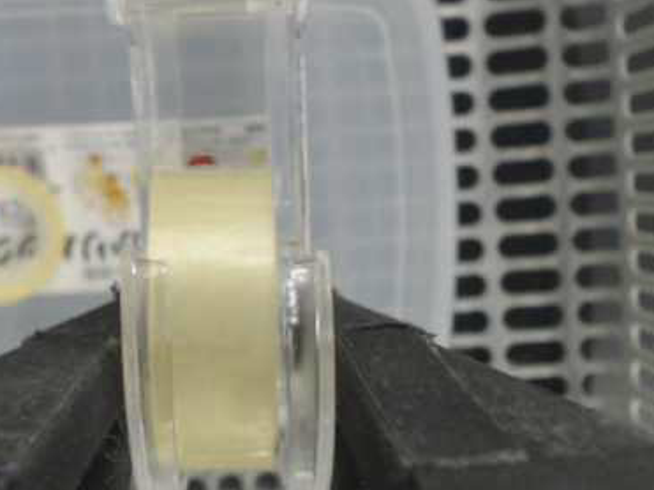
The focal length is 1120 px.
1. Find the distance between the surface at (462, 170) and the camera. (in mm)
About 457 millimeters.
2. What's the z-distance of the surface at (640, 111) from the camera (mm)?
About 424 millimeters.
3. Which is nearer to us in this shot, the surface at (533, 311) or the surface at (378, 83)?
The surface at (378, 83).
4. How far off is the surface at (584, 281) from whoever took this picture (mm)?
About 461 millimeters.
